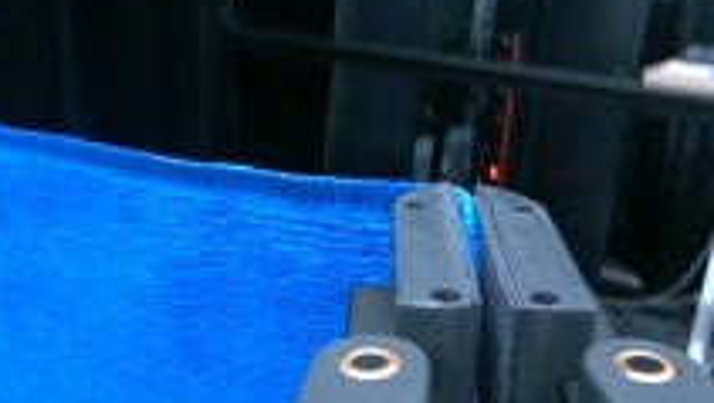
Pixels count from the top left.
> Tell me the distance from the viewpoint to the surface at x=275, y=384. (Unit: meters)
0.15m
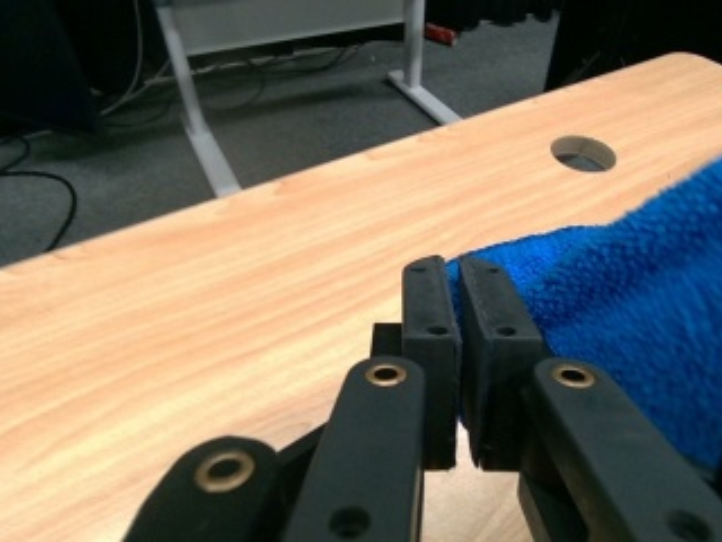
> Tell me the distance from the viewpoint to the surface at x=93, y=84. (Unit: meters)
1.62m
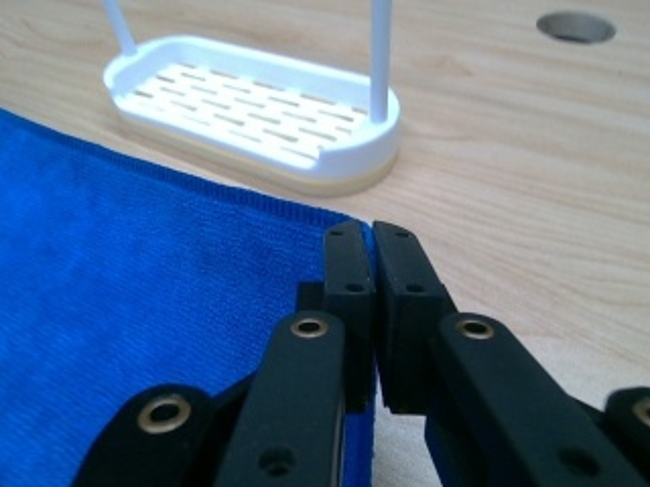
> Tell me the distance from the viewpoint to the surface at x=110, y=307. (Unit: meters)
0.17m
